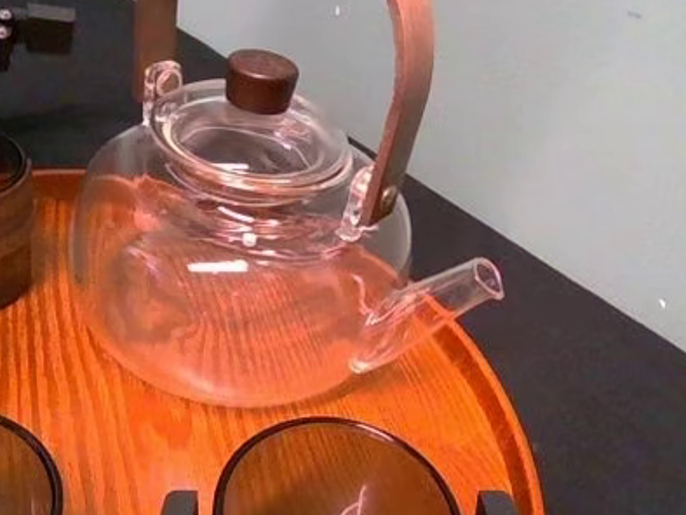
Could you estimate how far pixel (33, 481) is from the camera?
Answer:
175 mm from the camera.
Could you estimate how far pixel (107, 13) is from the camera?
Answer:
651 mm from the camera.
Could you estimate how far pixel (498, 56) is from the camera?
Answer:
430 mm from the camera.
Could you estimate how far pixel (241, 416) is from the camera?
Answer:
270 mm from the camera.
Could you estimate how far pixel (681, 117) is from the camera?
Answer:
363 mm from the camera.
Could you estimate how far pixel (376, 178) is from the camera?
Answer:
233 mm from the camera.
